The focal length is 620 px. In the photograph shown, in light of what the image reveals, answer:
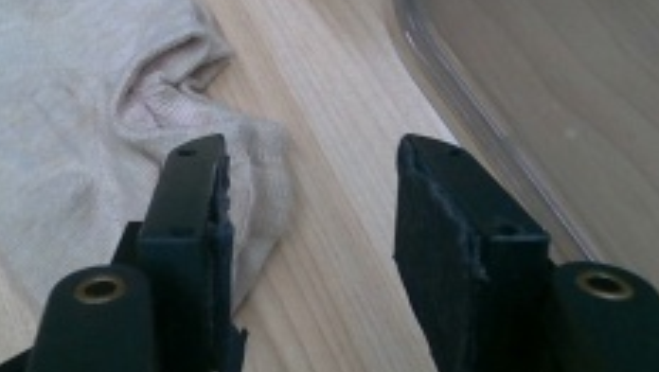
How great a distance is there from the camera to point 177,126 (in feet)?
0.588

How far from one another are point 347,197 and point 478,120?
4.5 centimetres

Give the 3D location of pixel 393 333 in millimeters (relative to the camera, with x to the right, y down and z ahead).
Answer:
(16, 39, 168)

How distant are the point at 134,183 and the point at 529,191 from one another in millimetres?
112

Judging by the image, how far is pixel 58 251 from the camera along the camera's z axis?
6.62 inches

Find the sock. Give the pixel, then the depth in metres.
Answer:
(44, 72), 0.183 metres

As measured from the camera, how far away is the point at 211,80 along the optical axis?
185 mm

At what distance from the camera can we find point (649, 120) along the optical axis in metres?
0.189

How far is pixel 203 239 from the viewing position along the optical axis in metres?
0.073

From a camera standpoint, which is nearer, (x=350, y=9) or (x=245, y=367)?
(x=245, y=367)

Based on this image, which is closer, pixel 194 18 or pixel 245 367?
pixel 245 367

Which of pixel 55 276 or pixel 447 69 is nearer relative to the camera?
pixel 55 276

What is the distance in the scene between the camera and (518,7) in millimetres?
197

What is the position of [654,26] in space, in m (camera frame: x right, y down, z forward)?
(0.099, -0.049, 0.197)

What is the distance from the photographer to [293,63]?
0.619 ft

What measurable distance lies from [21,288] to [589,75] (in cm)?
17.6

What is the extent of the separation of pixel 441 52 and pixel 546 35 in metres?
0.033

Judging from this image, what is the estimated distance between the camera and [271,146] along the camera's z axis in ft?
0.592
